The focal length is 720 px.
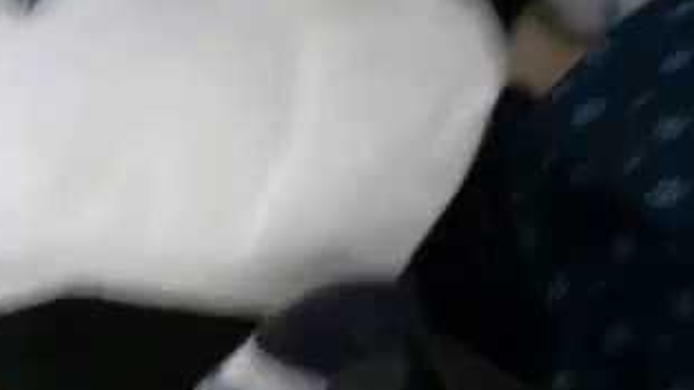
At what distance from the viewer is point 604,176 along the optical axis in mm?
128

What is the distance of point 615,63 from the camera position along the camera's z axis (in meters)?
0.14

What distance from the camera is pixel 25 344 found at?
6.61 inches

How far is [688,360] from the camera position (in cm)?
13.1

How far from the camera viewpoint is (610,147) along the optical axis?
0.13 m

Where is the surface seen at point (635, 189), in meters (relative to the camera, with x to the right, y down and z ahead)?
(0.049, -0.001, 0.123)

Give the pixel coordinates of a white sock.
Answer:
[107,129]

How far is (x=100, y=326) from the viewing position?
16.4cm

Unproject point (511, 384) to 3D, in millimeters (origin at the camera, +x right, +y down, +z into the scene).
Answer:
(20, 23, 86)

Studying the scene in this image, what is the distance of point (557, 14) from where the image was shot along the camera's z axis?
188 mm

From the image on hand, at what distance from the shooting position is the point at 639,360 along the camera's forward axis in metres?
0.14

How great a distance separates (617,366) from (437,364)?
65 mm
